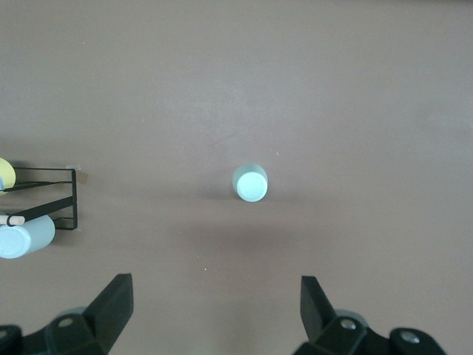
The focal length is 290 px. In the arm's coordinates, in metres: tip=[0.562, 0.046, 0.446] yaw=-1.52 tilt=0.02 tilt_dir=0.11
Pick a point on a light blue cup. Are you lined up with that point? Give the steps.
Light blue cup: at (250, 177)
Spot straight below the gripper: (231, 186)
Error right in the image ≈ 0.035 m
Error up in the image ≈ 0.027 m
Image right, in the arm's axes = (cos(yaw), sin(yaw)) = (cos(-1.52), sin(-1.52)) = (0.051, -0.999)
Image up, in the arm's axes = (-sin(yaw), cos(yaw)) = (0.999, 0.051)
Move = error right · image right + error up · image up = 0.035 · (0.051, -0.999) + 0.027 · (0.999, 0.051) = (0.029, -0.034) m
Target = tip + move = (0.562, 0.046) + (0.029, -0.034) = (0.591, 0.012) m
Distance to move = √(0.029² + (-0.034)²) = 0.045 m
Lined up (within 0.02 m)? 0.045 ≥ 0.02, so no
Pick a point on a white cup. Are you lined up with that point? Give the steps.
White cup: at (20, 240)
Spot straight below the gripper: (231, 186)
Error right in the image ≈ -0.338 m
Error up in the image ≈ -0.061 m
Image right, in the arm's axes = (cos(yaw), sin(yaw)) = (cos(-1.52), sin(-1.52)) = (0.051, -0.999)
Image up, in the arm's axes = (-sin(yaw), cos(yaw)) = (0.999, 0.051)
Move = error right · image right + error up · image up = -0.338 · (0.051, -0.999) + (-0.061) · (0.999, 0.051) = (-0.078, 0.335) m
Target = tip + move = (0.562, 0.046) + (-0.078, 0.335) = (0.484, 0.381) m
Distance to move = √((-0.078)² + 0.335²) = 0.344 m
Lined up (within 0.02 m)? 0.344 ≥ 0.02, so no
